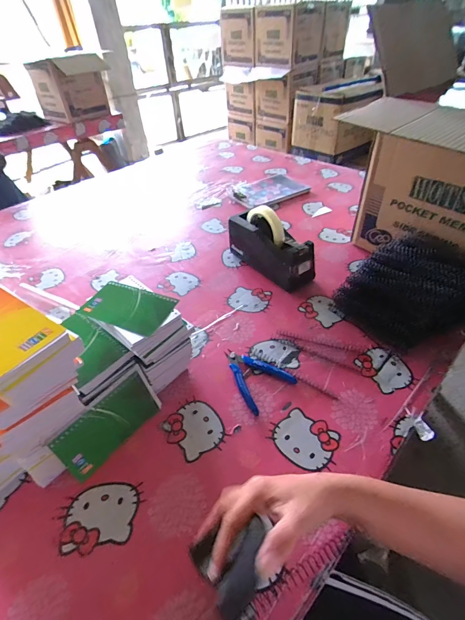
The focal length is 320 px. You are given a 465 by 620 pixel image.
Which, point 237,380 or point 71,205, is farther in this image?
point 71,205

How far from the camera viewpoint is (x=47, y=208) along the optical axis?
1038 mm

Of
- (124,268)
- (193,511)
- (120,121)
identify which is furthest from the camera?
(120,121)

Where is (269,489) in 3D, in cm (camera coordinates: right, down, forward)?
(3.4, 16.9, 30.4)

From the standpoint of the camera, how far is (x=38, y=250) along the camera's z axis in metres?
0.839

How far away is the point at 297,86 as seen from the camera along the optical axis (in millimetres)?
1929

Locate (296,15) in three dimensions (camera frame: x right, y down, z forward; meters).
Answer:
(0.345, -1.591, 1.750)

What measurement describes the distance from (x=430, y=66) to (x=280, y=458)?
0.817 metres

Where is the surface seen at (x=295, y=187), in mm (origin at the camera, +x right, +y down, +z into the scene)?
(196, -379, 1006)

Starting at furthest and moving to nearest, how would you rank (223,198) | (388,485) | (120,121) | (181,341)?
(120,121)
(223,198)
(181,341)
(388,485)

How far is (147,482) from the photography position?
0.405 meters

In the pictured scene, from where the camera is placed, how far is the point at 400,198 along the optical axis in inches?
24.59

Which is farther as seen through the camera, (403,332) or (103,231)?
(103,231)

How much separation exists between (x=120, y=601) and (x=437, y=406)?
4.655 feet

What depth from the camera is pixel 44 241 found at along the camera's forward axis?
0.873 meters

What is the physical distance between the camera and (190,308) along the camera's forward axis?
0.634 metres

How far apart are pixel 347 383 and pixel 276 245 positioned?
298 millimetres

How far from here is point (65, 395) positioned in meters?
0.364

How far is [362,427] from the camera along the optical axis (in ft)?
1.455

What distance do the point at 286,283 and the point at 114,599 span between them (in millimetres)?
512

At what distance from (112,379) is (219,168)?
3.167ft

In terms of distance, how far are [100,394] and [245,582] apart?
0.857ft

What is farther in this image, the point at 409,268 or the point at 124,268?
the point at 124,268
